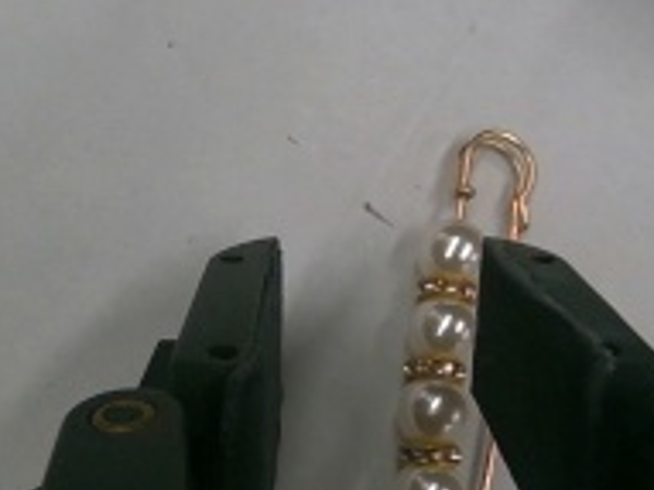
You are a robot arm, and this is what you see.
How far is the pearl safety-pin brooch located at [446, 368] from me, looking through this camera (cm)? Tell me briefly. I'd estimate 12.0 cm.
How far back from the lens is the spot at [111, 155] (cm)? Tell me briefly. About 11.8 cm from the camera.
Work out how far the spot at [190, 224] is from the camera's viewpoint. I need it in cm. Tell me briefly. Approximately 11.8 cm.
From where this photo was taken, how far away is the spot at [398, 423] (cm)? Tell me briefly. Roughly 11.8 cm from the viewpoint.
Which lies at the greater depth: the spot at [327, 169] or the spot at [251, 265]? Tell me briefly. That's the spot at [327, 169].
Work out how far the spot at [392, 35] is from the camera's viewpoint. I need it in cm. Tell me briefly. The spot at [392, 35] sits about 13.7 cm away.
